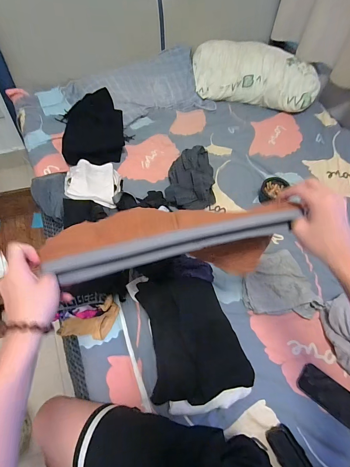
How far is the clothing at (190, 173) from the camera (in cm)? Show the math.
Edge pixels: (195, 145), (195, 209)
Physical span ≈ 22.8 cm
Span in pixels = 209 - 145 = 64 px
Focal length ≈ 270 px
Distance from the camera = focal length × physical span / span in pixels = 270 × 22.8 / 64 = 96.2 cm
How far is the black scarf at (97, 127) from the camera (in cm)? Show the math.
Edge pixels: (100, 88), (100, 165)
Physical span ≈ 29.0 cm
Span in pixels = 165 - 88 = 77 px
Distance from the camera = focal length × physical span / span in pixels = 270 × 29.0 / 77 = 101.7 cm
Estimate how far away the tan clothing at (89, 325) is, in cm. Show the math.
Edge pixels: (60, 336), (118, 305)
Physical span ≈ 17.3 cm
Span in pixels = √((118 - 60)² + (336 - 305)²) = 66 px
Distance from the camera = focal length × physical span / span in pixels = 270 × 17.3 / 66 = 70.8 cm
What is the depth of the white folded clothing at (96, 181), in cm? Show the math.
Edge pixels: (66, 175), (120, 188)
Physical span ≈ 18.7 cm
Span in pixels = √((120 - 66)² + (188 - 175)²) = 56 px
Distance from the camera = focal length × physical span / span in pixels = 270 × 18.7 / 56 = 90.2 cm
